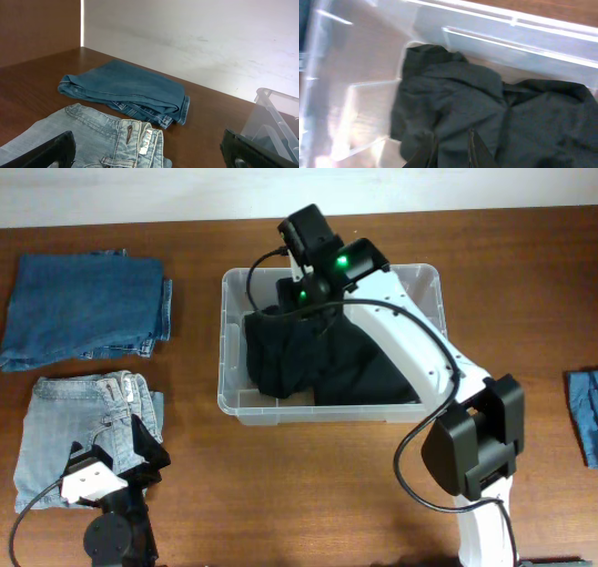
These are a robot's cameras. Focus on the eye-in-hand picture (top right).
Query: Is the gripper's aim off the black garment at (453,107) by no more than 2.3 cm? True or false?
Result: False.
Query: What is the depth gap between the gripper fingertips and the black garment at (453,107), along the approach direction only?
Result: 8.7 cm.
